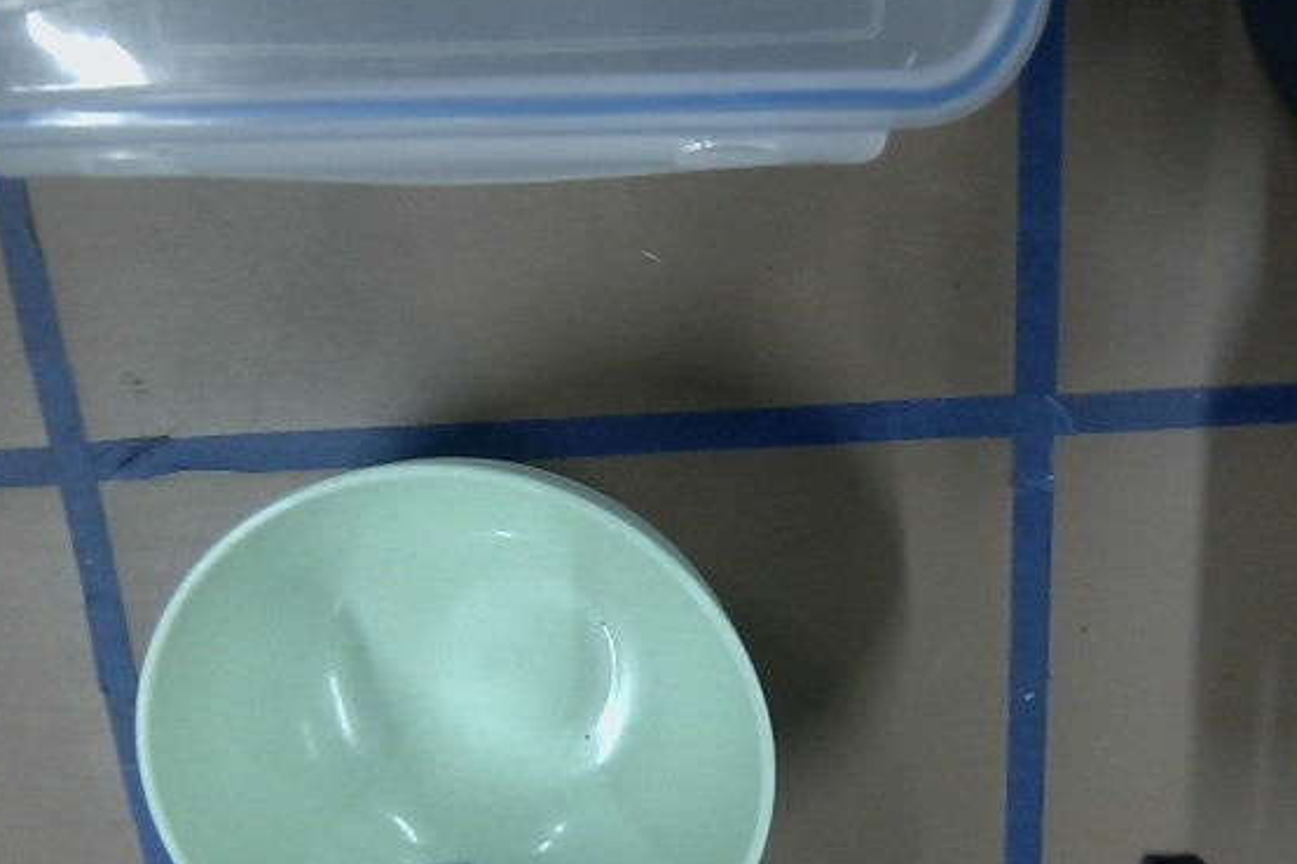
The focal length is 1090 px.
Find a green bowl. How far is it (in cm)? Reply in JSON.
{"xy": [438, 661], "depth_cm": 28.0}
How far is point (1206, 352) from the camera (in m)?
0.256
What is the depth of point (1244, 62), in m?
0.238
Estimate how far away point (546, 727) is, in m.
0.284
